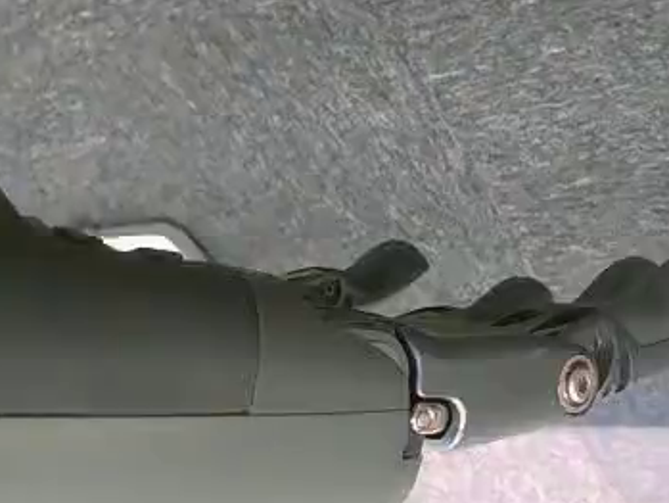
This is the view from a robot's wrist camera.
How far does the camera sit from pixel (x=190, y=177), in cm? No need to be exact. Number only.
117

Depth reading at pixel (x=570, y=96), in cm? No need to be exact. Number only.
81

Is pixel (x=177, y=114) at a shallower depth than pixel (x=12, y=169)? Write 1 for yes and 0 for no.
1

What's the range from the camera to pixel (x=206, y=77), in cm? No need to be exact. Number only.
101

Estimate how far from the lens pixel (x=296, y=160) is. In cm, please. No need to be exact. Number only.
106

Tell me the distance between the camera and pixel (x=305, y=229). In cm, please. No need to be exact. Number only.
116

